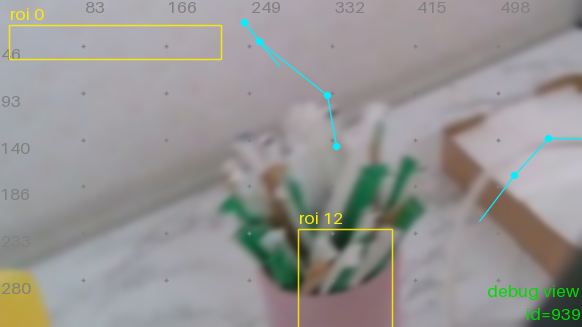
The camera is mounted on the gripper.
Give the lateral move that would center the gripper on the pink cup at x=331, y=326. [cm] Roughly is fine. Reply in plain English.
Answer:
The lateral offset of the pink cup at x=331, y=326 from the gripper fingertips is 4 cm left.
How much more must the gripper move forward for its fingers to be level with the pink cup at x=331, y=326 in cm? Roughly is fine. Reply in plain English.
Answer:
The axial distance from the jaws to the pink cup at x=331, y=326 is 26 cm.
